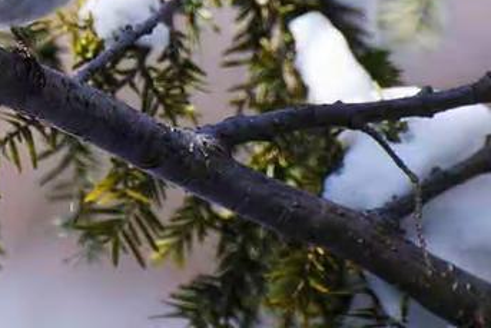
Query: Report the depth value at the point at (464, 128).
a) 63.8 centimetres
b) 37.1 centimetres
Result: a
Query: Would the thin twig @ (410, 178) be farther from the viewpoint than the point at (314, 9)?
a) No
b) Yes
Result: a
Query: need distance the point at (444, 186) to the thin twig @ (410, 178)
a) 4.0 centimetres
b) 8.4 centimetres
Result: a
